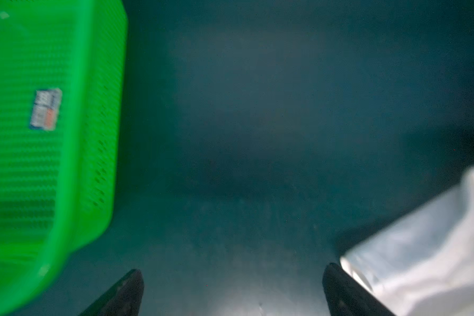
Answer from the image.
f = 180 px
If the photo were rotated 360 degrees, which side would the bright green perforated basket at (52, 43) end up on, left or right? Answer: left
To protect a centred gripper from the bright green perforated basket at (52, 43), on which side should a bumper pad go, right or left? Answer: left
